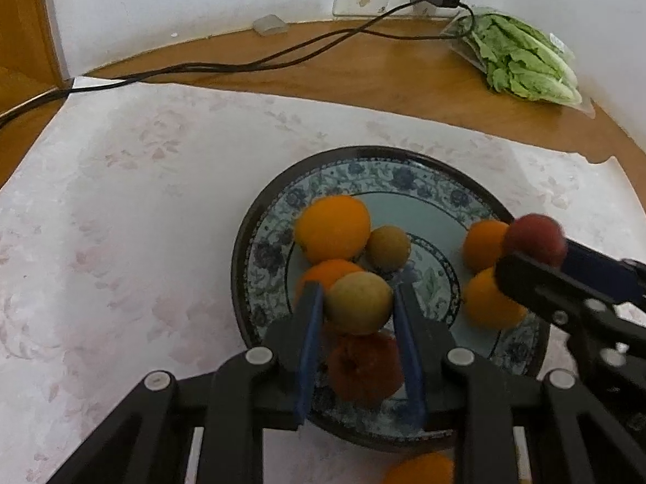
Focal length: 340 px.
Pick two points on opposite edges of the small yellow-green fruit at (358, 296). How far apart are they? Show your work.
Physical size ~ 2.3 cm
Edge pixels: (358, 272), (358, 335)
Size in the image = 335 - 272 = 63 px
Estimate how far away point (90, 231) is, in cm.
14.8
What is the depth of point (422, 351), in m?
0.08
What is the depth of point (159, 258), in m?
0.15
